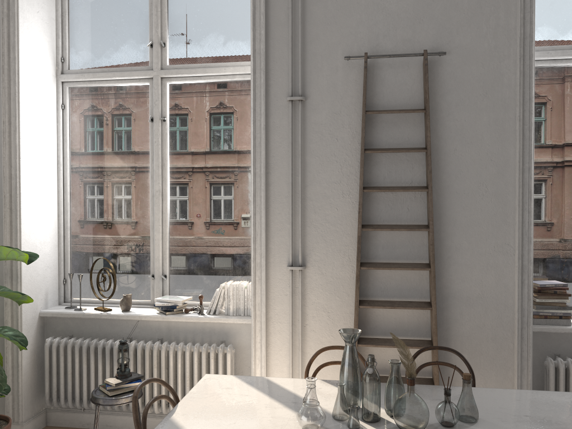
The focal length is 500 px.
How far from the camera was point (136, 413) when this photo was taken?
224 cm

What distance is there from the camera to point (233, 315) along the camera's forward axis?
12.4ft

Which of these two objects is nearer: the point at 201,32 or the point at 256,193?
the point at 256,193

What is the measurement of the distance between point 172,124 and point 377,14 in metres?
1.82

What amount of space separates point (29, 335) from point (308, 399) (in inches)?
105

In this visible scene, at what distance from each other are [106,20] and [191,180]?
1.53m

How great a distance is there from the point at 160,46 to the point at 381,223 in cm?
232

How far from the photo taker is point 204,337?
3835 millimetres

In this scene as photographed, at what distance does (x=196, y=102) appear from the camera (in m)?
4.06

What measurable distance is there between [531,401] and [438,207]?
4.23 ft

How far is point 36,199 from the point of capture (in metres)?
3.92

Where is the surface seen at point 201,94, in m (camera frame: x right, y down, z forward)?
(-0.69, -1.01, 4.05)

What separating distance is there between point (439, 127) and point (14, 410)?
375 cm

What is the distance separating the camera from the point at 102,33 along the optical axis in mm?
4166

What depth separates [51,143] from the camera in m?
4.12

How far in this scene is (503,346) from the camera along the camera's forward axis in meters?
3.25

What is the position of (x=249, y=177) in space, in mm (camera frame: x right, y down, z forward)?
(-291, -334, 3999)

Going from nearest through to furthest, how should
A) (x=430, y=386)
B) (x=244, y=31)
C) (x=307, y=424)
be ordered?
(x=307, y=424) < (x=430, y=386) < (x=244, y=31)

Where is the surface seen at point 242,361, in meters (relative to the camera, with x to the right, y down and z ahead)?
(-0.34, 1.09, 3.80)

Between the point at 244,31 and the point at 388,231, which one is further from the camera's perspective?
the point at 244,31

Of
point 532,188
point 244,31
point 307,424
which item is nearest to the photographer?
point 307,424

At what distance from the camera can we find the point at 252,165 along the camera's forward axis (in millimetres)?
3466

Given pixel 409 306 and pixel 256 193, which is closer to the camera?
pixel 409 306
